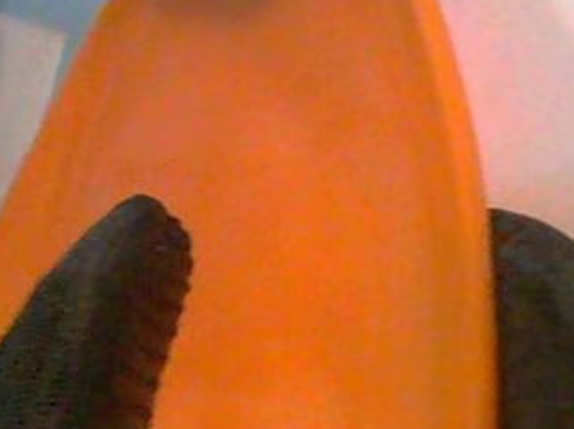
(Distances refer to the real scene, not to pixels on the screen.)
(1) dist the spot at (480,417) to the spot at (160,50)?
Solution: 157 mm
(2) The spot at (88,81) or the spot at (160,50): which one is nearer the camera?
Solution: The spot at (160,50)
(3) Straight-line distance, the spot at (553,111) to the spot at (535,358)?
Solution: 38 mm
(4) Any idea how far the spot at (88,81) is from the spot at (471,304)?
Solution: 191 mm
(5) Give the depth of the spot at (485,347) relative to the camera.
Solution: 87 mm
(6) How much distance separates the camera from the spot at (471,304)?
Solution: 88 mm
